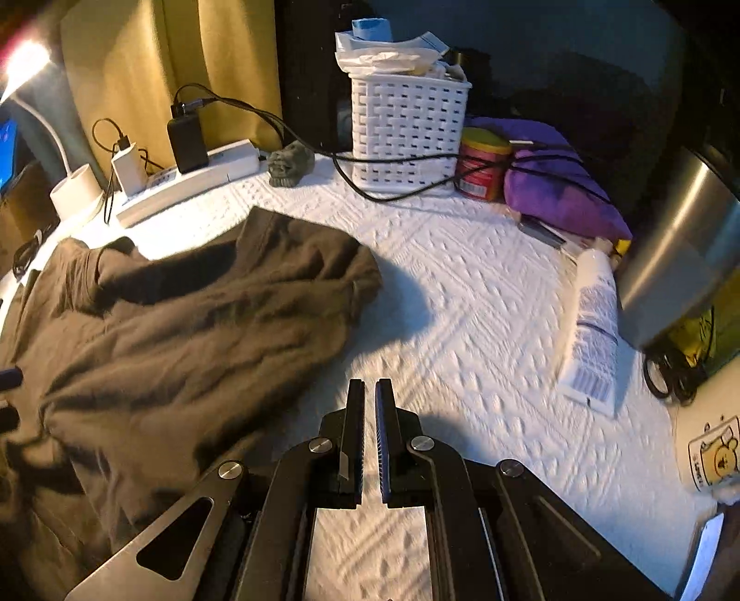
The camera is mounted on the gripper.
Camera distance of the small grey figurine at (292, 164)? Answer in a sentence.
Relative to the camera, the small grey figurine at (292, 164) sits at a depth of 24.4 centimetres.
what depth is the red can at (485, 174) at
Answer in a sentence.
The red can at (485, 174) sits 22.3 centimetres from the camera.
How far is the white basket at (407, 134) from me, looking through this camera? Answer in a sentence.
The distance between the lens and the white basket at (407, 134) is 19.9 centimetres.
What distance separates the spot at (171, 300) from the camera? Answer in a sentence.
Along the camera's viewing axis, the spot at (171, 300) is 16.6 centimetres out.
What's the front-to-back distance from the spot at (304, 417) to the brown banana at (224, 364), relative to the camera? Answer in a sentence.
I don't see the brown banana anywhere in the frame.
